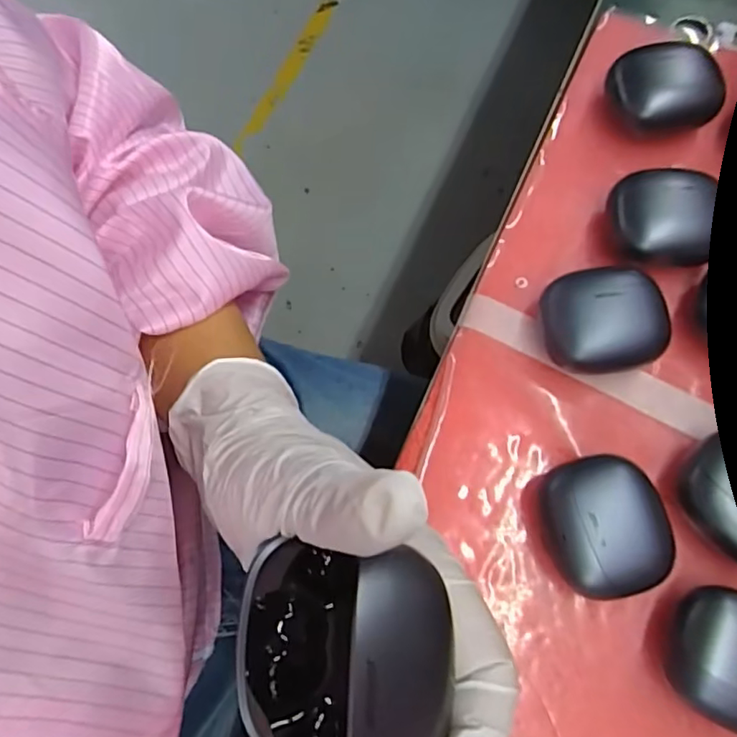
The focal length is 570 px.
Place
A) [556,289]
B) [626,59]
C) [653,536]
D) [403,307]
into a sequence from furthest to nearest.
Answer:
[403,307]
[626,59]
[556,289]
[653,536]

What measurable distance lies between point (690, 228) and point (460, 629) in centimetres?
22.5

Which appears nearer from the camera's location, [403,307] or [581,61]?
[581,61]

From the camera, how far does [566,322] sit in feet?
0.865

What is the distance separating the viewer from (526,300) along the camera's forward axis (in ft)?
0.968

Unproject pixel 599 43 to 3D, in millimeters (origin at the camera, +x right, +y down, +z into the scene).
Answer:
(137, -192, 337)

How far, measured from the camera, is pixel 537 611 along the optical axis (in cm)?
24.8

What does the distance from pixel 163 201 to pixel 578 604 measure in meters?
0.242

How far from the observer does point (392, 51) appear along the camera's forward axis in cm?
128.0

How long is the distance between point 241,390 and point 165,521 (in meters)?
0.055

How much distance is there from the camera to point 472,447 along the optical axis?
27.3cm

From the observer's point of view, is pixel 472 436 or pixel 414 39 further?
pixel 414 39

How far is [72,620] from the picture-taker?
156 mm

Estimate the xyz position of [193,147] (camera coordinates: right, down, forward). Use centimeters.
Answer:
(-8.0, -10.1, 26.2)

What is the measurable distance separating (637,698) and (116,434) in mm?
233

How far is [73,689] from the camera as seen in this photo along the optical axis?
0.156m

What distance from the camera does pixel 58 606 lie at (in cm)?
15.2

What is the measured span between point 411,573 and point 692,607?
0.526ft

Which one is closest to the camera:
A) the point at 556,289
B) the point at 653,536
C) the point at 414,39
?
the point at 653,536

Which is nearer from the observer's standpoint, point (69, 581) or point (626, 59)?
point (69, 581)

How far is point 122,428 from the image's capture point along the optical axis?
15.5 cm

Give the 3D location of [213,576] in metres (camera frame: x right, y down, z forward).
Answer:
(-0.088, 0.118, 0.322)

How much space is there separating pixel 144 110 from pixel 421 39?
46.94 inches
